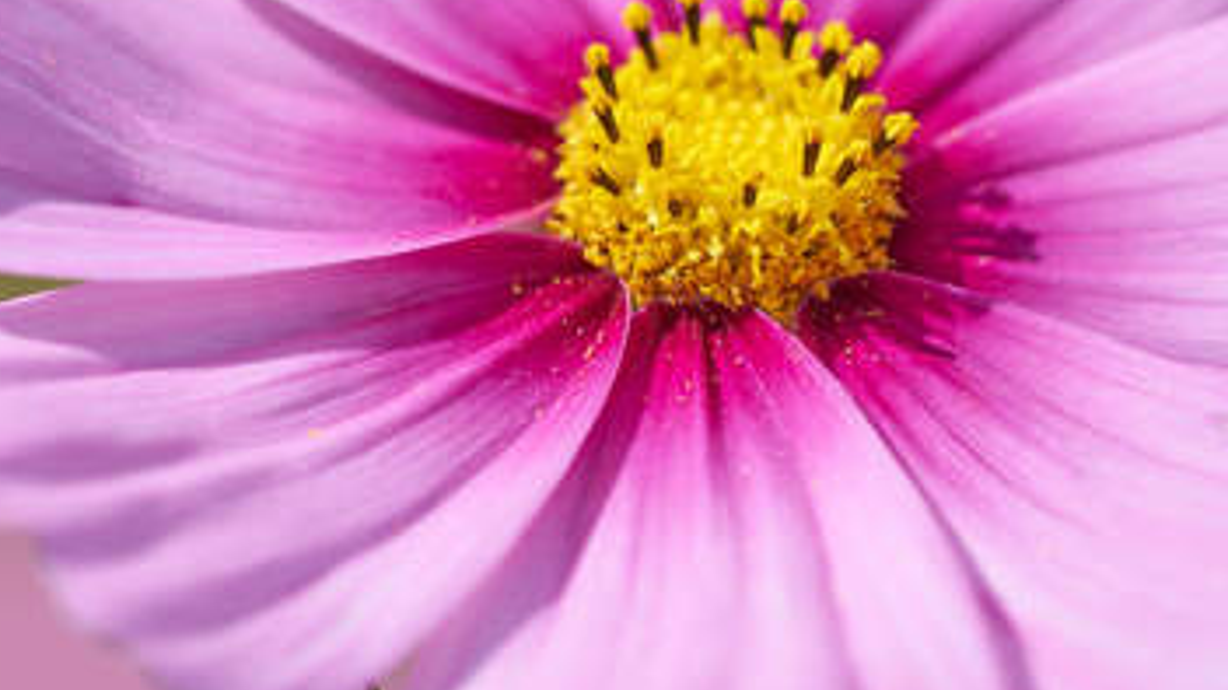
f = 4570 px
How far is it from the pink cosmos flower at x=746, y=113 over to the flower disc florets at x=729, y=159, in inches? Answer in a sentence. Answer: The estimated distance from the flower disc florets at x=729, y=159 to the pink cosmos flower at x=746, y=113 is 0.1 in.
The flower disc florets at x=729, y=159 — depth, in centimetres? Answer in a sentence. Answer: In this image, the depth of the flower disc florets at x=729, y=159 is roughly 19.3 cm.
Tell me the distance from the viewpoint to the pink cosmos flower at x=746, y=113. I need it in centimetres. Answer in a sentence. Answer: The pink cosmos flower at x=746, y=113 is at a depth of 19.4 cm.
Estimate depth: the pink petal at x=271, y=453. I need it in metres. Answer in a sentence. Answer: Looking through the camera, the pink petal at x=271, y=453 is about 0.172 m away.
